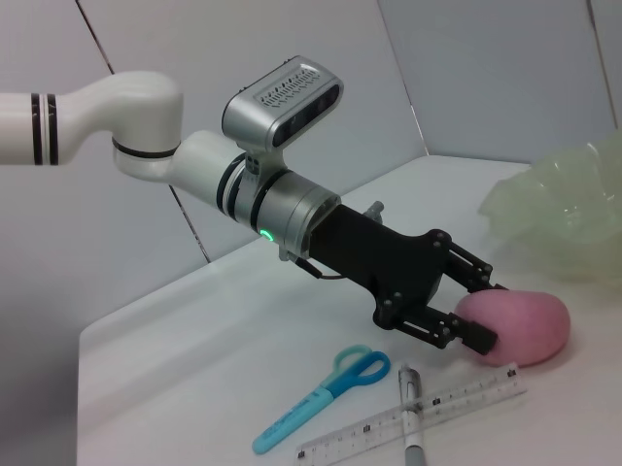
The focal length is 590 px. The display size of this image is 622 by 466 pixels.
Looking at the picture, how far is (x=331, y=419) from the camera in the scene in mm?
427

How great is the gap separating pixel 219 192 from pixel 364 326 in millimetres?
189

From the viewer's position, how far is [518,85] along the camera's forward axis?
2.325ft

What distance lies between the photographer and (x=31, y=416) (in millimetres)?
825

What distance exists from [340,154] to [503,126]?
26.5 centimetres

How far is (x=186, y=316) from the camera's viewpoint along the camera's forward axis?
0.718 meters

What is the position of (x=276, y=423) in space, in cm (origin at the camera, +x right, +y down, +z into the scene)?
(-3.0, 14.0, 43.8)

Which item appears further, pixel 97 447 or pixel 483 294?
pixel 97 447

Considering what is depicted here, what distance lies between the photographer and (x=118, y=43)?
79.1 centimetres

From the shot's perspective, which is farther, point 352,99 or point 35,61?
point 352,99

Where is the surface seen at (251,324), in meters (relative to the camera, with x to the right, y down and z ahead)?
(-0.071, 0.096, 0.628)

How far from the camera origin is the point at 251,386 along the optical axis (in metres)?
0.511

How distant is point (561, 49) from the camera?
62.1 centimetres

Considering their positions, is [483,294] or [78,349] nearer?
[483,294]

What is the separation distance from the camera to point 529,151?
748 mm

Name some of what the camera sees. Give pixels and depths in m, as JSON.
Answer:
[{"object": "peach", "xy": [520, 325], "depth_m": 0.384}]

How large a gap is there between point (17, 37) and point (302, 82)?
0.535 meters

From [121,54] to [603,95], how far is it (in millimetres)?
592
